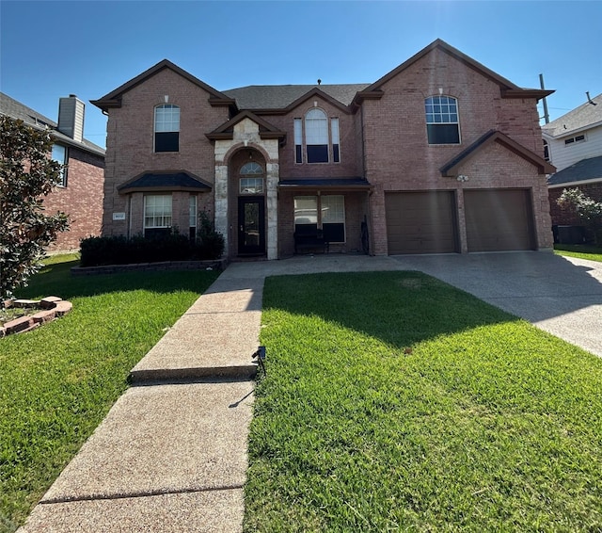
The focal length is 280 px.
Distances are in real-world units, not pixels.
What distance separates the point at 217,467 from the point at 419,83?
578 inches

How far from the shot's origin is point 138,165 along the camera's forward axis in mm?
12453

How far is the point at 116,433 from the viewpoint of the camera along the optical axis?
240 cm

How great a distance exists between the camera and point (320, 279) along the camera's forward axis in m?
7.73

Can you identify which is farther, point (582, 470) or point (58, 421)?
point (58, 421)

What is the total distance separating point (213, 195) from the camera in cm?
1223

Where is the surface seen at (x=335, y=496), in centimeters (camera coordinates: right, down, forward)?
(21, 141, 174)

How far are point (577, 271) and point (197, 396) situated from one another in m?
10.3

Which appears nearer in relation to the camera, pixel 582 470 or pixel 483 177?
pixel 582 470

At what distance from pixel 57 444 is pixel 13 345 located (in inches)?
116

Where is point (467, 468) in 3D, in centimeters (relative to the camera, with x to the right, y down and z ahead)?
(112, 136, 191)

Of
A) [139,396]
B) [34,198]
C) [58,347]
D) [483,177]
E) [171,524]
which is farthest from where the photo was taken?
[483,177]

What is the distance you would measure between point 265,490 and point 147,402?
167cm

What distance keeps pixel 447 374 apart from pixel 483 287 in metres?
4.61

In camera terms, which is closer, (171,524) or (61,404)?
(171,524)

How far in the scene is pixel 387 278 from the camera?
299 inches

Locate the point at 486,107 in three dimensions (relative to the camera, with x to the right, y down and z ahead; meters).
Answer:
(8.02, -6.84, 12.23)

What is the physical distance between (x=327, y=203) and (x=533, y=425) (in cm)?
1200

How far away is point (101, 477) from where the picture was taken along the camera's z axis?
77.4 inches

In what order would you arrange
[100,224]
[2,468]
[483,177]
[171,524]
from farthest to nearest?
[100,224] > [483,177] > [2,468] > [171,524]

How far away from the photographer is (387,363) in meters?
3.26

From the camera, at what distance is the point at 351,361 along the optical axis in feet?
11.0

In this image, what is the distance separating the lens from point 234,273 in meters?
9.32
